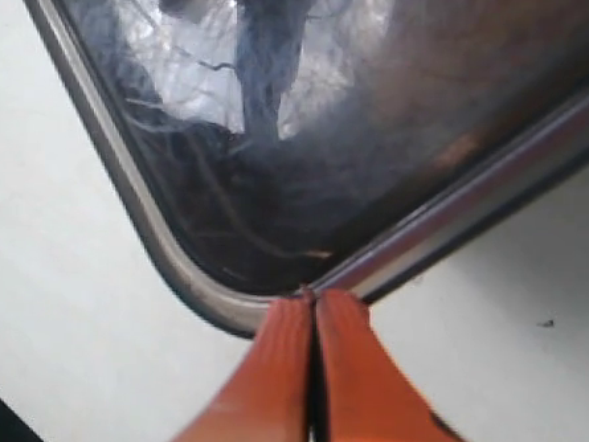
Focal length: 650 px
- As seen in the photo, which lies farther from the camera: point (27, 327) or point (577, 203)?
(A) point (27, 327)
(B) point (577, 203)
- A
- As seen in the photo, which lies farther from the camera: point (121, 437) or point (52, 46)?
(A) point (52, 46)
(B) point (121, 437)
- B
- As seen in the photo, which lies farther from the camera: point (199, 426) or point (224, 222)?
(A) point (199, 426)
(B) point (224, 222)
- B
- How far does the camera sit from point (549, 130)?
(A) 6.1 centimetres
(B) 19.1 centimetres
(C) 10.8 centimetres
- C
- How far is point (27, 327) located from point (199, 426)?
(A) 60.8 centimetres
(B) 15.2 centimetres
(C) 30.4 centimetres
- C
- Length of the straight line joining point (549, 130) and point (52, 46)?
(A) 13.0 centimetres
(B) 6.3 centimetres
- A
